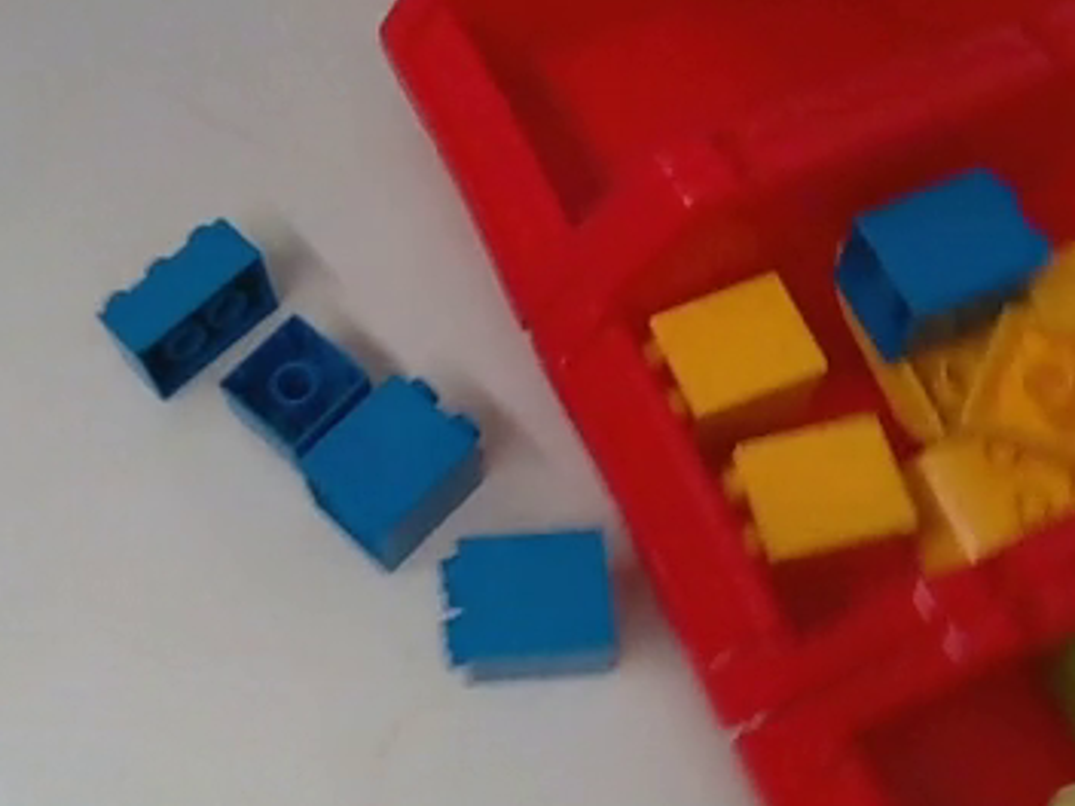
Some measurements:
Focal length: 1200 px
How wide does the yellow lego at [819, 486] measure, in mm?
The yellow lego at [819, 486]: about 40 mm.
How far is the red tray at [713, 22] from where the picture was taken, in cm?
Maybe 41 cm.
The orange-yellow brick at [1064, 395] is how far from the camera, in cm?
30 cm or so.
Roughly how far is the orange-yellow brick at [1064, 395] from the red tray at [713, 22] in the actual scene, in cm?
Straight line: 18 cm.
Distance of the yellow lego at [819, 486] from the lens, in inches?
The yellow lego at [819, 486] sits about 12 in away.
